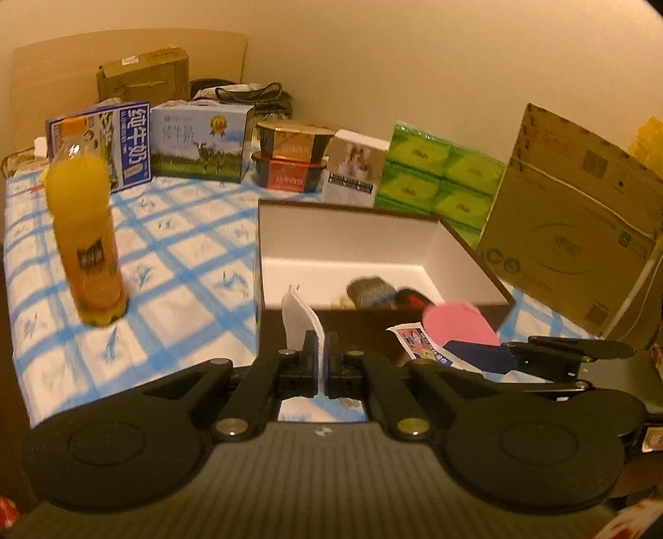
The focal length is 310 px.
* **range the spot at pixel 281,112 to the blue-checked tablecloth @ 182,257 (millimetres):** 1058
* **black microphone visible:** No
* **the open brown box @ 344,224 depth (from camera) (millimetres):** 522
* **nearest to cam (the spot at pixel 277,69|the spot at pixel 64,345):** spot at pixel 64,345
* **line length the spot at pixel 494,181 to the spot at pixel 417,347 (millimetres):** 546
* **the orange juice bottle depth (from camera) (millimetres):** 280
